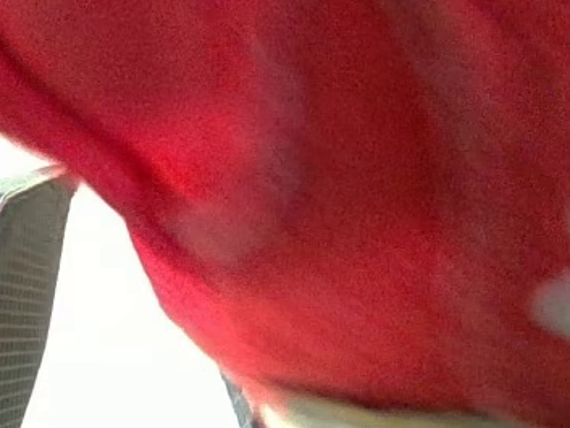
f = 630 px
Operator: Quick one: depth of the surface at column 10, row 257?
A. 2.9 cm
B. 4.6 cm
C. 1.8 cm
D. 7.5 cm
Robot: D
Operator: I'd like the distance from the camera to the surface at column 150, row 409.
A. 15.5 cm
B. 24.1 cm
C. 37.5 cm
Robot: A
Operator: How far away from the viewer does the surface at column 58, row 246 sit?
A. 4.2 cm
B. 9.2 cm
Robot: B
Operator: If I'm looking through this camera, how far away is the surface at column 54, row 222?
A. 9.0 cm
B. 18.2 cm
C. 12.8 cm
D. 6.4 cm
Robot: A
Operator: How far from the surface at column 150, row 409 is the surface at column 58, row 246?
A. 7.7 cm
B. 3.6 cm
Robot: A
